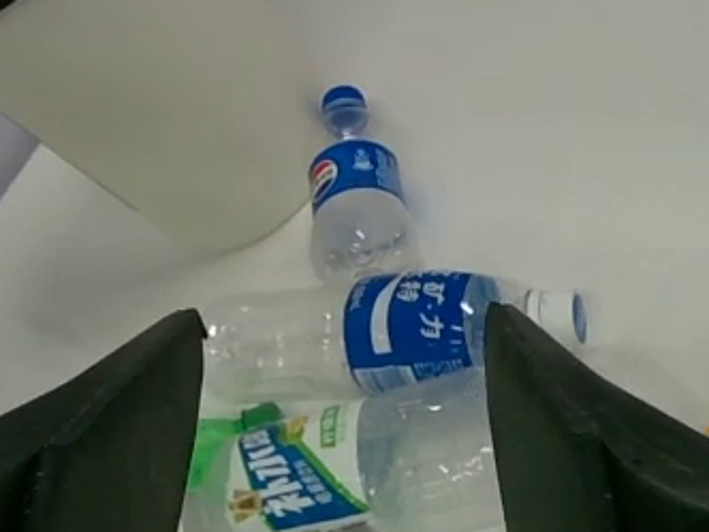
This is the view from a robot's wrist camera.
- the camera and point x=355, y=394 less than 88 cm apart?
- Yes.
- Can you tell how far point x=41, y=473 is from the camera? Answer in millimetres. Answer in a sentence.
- The distance between the lens and point x=41, y=473 is 82 mm.
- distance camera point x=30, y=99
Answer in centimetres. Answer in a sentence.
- From the lens, point x=30, y=99 is about 45.6 cm away.
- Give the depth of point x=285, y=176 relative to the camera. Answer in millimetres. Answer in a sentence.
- The camera sees point x=285, y=176 at a depth of 559 mm.
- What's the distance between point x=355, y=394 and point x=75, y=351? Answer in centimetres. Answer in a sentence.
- The 3D distance between point x=355, y=394 and point x=75, y=351 comes to 25.1 cm.
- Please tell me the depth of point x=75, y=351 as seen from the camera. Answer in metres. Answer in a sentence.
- The range from the camera to point x=75, y=351 is 0.614 m.
